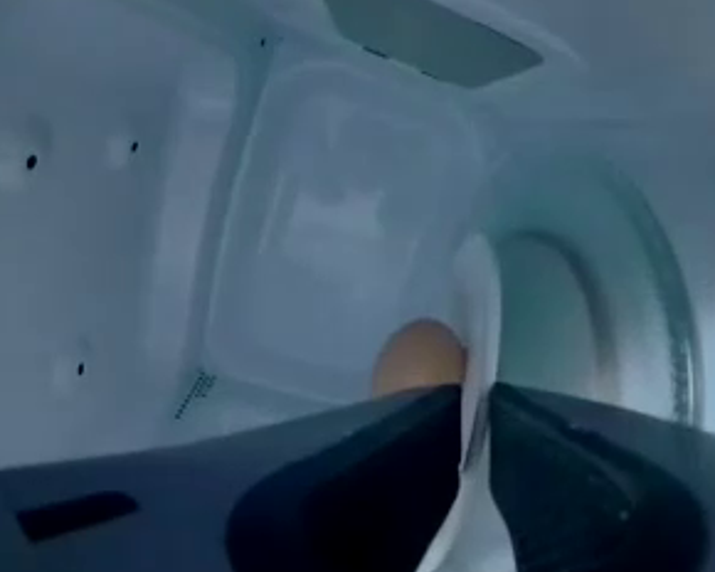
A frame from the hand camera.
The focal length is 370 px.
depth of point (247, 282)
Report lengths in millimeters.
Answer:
I'd say 305 millimeters.
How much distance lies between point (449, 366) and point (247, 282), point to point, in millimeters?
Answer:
Somewhere around 216 millimeters.
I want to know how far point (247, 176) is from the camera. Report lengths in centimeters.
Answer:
26.8 centimeters from the camera.
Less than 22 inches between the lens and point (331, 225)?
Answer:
Yes
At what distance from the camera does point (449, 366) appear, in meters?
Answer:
About 0.127 meters from the camera.
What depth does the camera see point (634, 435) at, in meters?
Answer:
The depth is 0.062 meters.
